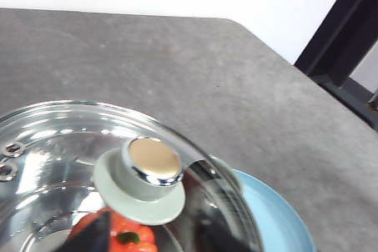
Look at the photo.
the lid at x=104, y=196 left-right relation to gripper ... Left.
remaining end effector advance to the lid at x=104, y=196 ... 10.9 cm.
